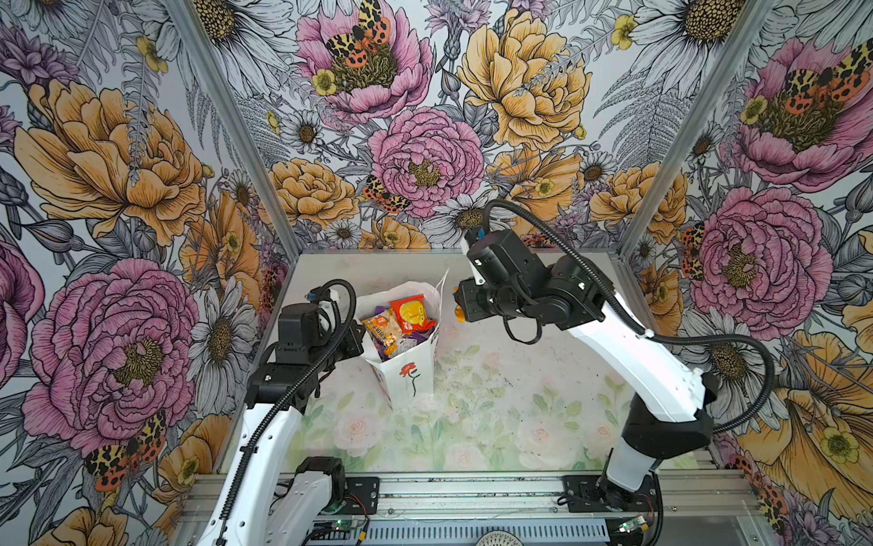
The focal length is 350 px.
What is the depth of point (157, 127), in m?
0.668
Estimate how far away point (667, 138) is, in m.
0.967
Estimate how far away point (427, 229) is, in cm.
119.1
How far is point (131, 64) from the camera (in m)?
0.612
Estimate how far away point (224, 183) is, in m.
0.871
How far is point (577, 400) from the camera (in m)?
0.897
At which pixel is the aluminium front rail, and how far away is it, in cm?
(366, 506), 73.3 cm
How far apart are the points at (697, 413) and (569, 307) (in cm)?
20.6
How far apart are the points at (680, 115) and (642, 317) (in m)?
0.580
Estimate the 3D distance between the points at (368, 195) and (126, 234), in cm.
60.6
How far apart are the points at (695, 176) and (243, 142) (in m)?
1.215
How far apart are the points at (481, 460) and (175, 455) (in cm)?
65.4
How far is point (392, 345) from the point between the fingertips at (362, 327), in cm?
7.7
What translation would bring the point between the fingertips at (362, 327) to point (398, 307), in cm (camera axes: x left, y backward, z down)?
-7.3, -3.5, -4.2
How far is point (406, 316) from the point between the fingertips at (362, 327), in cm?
9.9
